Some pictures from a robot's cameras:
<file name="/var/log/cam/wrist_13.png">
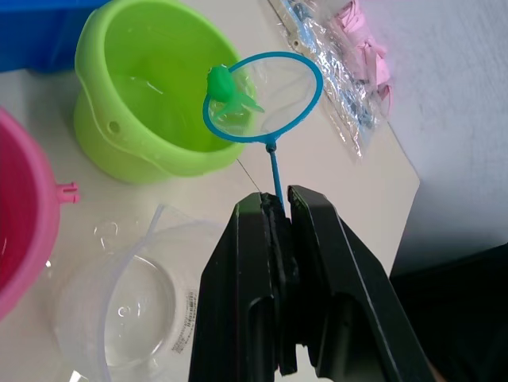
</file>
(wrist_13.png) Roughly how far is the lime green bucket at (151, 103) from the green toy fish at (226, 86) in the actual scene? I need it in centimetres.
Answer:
9.6
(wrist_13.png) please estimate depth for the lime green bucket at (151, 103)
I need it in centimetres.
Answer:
25.4
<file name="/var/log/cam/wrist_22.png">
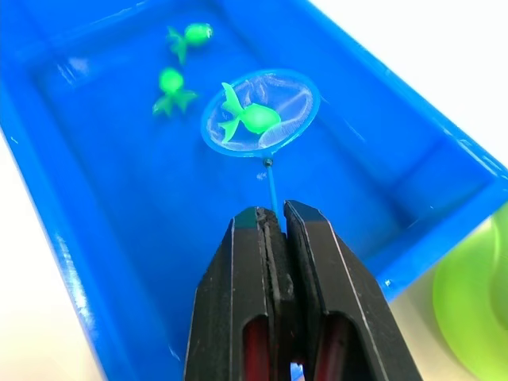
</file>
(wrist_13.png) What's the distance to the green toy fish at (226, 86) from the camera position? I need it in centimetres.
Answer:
18.6
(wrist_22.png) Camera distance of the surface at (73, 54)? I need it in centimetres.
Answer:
25.5
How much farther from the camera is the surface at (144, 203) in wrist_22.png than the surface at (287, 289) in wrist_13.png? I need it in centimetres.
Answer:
13.6
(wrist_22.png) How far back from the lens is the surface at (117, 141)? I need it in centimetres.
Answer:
22.0
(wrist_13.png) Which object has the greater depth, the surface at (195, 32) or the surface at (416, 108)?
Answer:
surface at (416, 108)
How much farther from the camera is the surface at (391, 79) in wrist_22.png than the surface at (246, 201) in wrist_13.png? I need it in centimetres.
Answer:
8.3
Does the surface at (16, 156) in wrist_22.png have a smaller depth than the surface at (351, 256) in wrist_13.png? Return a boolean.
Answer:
false
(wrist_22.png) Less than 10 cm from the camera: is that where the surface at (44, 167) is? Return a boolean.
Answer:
false
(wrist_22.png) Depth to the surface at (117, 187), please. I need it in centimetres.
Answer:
20.3
